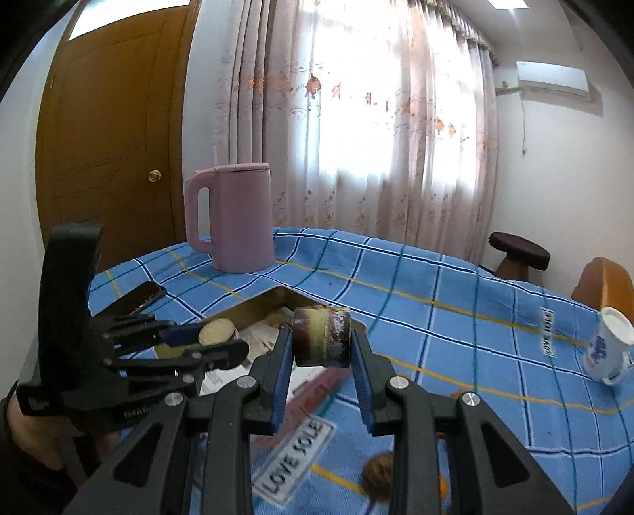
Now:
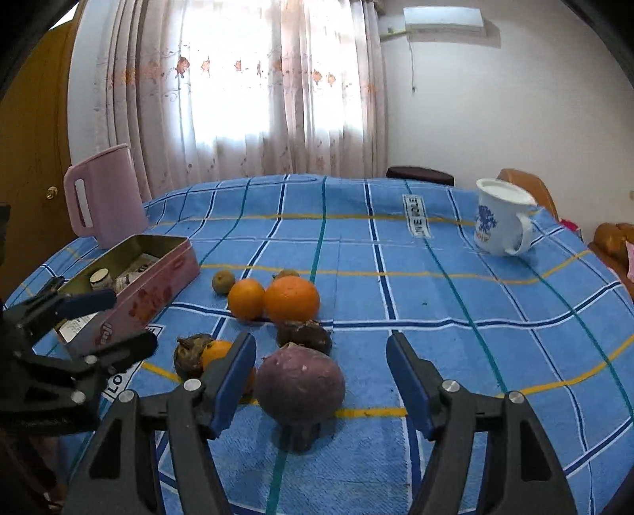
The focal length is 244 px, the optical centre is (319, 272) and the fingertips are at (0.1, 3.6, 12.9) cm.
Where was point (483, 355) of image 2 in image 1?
[572, 481]
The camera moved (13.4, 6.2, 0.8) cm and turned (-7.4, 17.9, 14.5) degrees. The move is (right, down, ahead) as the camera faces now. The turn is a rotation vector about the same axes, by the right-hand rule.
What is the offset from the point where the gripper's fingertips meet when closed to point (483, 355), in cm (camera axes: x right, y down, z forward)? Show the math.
In image 1: (572, 481)
Lens distortion: too large to triangulate
Depth by eye ~ 15.1 cm
Right of the camera ~ 12.8 cm
Down from the camera ~ 6.5 cm
Offset = (right, down, depth) - fingertips = (12.8, 6.5, 15.1) - (0.1, 3.6, 12.9) = (12.7, 2.9, 2.2) cm
Between the fingers? no
